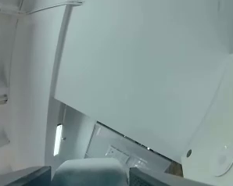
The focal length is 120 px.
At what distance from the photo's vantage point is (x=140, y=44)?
909mm

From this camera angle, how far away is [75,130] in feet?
13.06

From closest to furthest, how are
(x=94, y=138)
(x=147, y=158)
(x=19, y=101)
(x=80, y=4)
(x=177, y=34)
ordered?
(x=177, y=34) → (x=80, y=4) → (x=19, y=101) → (x=147, y=158) → (x=94, y=138)

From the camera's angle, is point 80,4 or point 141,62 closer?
point 141,62

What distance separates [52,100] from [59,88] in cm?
22.0

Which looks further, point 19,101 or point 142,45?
point 19,101

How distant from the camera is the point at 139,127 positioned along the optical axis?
973 mm

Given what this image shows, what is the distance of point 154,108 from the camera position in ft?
3.00

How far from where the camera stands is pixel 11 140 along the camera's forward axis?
206.5cm

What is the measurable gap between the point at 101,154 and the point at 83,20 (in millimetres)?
4171

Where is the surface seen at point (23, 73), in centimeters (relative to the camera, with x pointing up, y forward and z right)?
(35.3, 144.8, -137.1)

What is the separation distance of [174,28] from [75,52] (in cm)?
88.9

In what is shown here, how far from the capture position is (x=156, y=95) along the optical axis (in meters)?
0.90

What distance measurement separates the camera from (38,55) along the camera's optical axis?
1.28 meters

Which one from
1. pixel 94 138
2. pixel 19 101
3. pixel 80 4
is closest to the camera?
pixel 80 4

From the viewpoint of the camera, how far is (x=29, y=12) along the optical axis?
1.26 metres

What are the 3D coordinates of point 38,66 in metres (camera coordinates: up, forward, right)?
(0.378, 1.297, -0.968)

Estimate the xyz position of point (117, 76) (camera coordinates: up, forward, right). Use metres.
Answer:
(0.134, 1.000, 0.011)

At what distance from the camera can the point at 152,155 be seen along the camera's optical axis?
329.6 centimetres

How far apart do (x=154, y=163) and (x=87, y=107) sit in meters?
3.30

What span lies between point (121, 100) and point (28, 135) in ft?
6.04

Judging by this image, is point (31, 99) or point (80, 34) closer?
point (80, 34)

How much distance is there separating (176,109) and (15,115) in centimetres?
259.1
